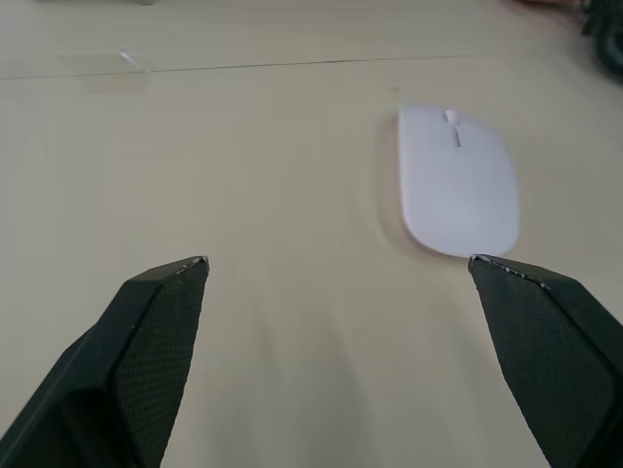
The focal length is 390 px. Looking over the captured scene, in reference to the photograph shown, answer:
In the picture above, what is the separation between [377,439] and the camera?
121 millimetres

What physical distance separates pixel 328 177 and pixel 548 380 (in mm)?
157

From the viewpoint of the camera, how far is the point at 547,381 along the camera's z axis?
7.1cm

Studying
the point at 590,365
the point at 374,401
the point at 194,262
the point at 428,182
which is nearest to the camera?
the point at 590,365

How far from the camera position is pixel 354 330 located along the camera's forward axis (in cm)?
15.5

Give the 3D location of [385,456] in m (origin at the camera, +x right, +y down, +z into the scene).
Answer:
(0.022, 0.066, 0.116)

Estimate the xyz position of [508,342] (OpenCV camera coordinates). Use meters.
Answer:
(0.042, 0.023, 0.084)

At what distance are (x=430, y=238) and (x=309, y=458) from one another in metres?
0.112

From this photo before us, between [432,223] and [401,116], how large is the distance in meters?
0.085

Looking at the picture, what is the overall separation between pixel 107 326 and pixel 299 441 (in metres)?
0.082

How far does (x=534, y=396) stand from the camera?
7.4cm

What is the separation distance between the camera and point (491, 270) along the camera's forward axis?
9.1 cm

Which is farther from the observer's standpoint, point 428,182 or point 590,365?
point 428,182

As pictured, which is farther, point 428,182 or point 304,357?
point 428,182

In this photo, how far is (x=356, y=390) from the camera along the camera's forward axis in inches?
5.41

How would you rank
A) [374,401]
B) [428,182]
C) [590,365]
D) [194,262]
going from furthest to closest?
[428,182]
[374,401]
[194,262]
[590,365]

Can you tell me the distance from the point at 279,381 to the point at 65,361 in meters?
0.088

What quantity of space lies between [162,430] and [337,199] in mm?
149

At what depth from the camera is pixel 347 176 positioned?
0.214 m

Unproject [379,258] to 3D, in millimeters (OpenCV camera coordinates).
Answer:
(31, 11, 180)

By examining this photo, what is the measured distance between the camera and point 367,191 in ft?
0.680

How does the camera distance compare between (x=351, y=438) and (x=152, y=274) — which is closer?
(x=152, y=274)

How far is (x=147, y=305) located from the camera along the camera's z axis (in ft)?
0.222
